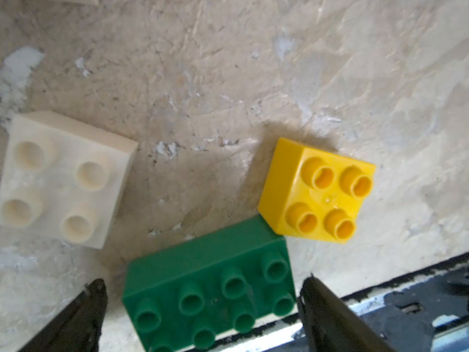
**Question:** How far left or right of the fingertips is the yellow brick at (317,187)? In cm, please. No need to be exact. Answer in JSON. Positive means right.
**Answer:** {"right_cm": 4}

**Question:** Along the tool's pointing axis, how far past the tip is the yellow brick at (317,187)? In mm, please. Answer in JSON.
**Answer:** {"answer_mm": 6}

